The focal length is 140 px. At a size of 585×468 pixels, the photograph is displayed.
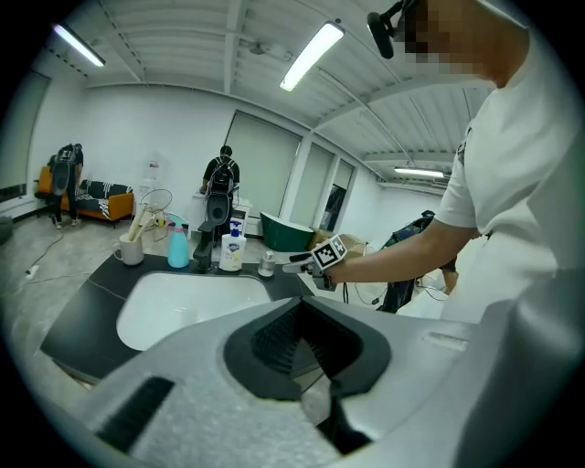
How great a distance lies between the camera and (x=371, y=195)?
4271 millimetres

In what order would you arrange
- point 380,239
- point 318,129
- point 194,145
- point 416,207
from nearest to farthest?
point 194,145 < point 318,129 < point 416,207 < point 380,239

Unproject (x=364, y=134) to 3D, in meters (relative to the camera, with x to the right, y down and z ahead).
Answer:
(1.522, -2.136, 2.466)

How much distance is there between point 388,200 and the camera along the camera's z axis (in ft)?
13.462

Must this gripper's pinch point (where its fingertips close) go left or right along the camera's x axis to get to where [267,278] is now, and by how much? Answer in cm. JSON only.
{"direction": "left", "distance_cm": 12.4}

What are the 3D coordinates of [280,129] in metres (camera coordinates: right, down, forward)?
(-0.331, -2.335, 2.698)

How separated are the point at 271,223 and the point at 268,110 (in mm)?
2492

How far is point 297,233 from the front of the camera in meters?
2.912

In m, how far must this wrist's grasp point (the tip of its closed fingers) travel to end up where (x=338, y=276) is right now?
0.318

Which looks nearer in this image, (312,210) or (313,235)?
(313,235)

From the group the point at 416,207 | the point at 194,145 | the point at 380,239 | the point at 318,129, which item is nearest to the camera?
the point at 194,145

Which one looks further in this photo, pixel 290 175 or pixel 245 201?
pixel 290 175

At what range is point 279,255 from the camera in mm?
2698

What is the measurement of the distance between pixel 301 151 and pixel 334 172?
1.073 meters

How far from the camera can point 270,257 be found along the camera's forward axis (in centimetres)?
56.5

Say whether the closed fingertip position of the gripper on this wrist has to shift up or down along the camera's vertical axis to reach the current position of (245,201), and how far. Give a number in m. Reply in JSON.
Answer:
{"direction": "up", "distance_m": 0.640}

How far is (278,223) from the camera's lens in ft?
8.522

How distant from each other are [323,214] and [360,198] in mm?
1463

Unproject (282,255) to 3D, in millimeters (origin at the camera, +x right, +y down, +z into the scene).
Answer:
(-238, 474, 2740)

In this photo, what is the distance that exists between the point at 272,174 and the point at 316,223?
5.814 feet

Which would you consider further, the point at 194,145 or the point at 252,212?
the point at 252,212

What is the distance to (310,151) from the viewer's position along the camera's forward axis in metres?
3.139

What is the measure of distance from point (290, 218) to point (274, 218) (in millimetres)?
712

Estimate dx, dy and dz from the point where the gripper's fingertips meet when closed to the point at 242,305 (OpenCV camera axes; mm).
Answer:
(-170, 177, 276)

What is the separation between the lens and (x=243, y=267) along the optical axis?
0.578m

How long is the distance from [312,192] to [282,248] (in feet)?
5.557

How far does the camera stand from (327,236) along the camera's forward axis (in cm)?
317.0
